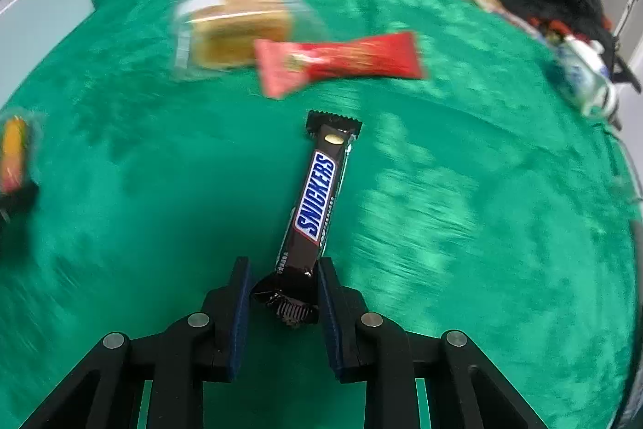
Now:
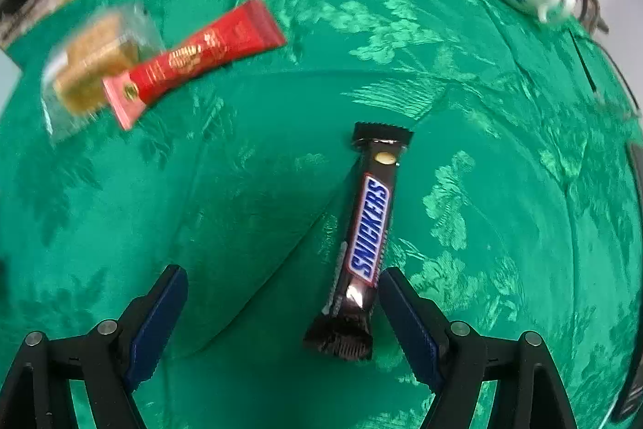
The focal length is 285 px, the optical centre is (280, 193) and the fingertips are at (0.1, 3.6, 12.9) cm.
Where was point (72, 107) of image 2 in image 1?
[206, 54]
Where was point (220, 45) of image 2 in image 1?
[387, 58]
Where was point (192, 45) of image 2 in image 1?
[361, 47]
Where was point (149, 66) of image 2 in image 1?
[317, 47]
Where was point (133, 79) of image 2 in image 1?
[298, 53]
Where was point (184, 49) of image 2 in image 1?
[354, 47]
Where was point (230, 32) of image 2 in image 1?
[394, 50]
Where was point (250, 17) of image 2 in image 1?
[409, 45]
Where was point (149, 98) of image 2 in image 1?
[308, 77]
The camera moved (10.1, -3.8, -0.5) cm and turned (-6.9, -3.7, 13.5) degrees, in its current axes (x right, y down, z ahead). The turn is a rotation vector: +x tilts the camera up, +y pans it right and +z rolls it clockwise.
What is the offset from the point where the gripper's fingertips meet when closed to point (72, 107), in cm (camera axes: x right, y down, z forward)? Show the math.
Match in image 1: (206, 54)
Lens distortion: too large to triangulate
Depth: about 17.2 cm
Right of the camera: about -16.3 cm
Down from the camera: about -6.7 cm
Offset = (right, down, depth) - fingertips = (-16.3, -6.7, 17.2) - (0.1, 3.6, 12.9) = (-16.4, -10.3, 4.3) cm
Is that point where the fingertips would close? no
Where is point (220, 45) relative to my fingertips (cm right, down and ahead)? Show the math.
Match in image 1: (387, 58)
Lens distortion: too large to triangulate
Depth: about 17.2 cm
Right of the camera: about -4.1 cm
Down from the camera: about -10.0 cm
Offset = (right, down, depth) - fingertips = (-4.1, -10.0, 17.2) - (0.1, 3.6, 12.9) = (-4.2, -13.6, 4.3) cm
Is that point where the fingertips would close? no
